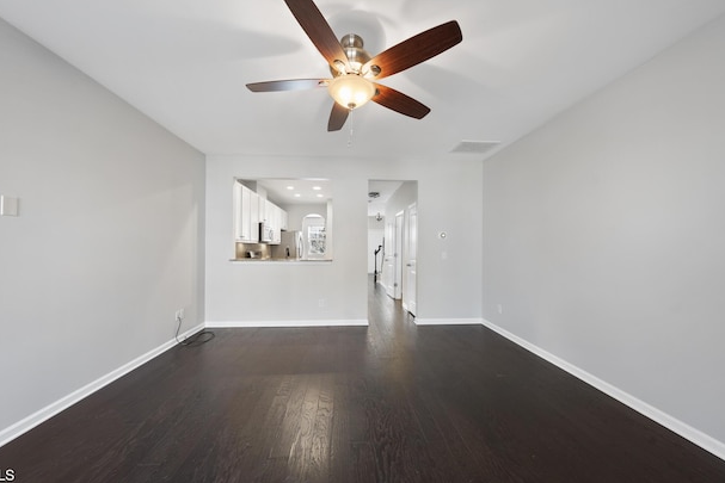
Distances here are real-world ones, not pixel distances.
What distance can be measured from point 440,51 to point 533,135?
7.47 feet

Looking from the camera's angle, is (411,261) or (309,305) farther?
(411,261)

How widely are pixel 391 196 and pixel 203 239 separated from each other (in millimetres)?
4194

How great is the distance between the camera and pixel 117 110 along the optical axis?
2.27m

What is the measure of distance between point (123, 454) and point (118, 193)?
6.57 feet

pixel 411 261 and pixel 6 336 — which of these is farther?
pixel 411 261

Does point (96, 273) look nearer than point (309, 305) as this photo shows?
Yes

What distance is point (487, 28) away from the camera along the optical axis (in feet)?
5.20

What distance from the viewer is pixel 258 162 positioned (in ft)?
12.3

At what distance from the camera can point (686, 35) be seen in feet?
5.60

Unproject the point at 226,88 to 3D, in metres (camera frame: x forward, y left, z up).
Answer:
(2.14, 1.12, 1.25)

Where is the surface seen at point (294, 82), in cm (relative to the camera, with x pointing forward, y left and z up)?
(163, 42, 98)

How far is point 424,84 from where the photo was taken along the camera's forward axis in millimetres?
2088

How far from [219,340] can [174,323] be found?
1.74ft

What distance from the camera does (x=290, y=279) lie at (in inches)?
151

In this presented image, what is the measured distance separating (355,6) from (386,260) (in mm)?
5987

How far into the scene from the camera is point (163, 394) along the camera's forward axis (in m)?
2.08

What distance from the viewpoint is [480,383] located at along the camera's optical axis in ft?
7.70

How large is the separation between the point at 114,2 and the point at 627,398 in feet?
13.7

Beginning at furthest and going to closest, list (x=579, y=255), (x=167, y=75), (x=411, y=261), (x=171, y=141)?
(x=411, y=261) > (x=171, y=141) > (x=579, y=255) > (x=167, y=75)

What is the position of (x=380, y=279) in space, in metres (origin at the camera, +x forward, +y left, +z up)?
(8.88, -0.59, -1.29)

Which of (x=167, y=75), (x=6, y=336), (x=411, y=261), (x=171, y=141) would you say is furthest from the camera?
(x=411, y=261)

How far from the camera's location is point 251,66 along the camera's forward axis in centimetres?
189
